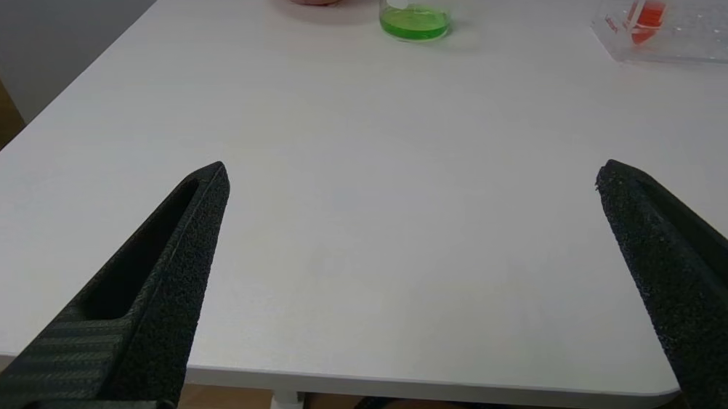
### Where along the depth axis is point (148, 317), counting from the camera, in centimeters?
8.0 centimeters.

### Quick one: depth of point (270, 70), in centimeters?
41.7 centimeters.

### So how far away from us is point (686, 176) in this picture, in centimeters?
32.9 centimeters.

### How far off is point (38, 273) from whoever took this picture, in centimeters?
26.3 centimeters.

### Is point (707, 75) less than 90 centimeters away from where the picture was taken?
Yep.

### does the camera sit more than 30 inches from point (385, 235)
Nope.

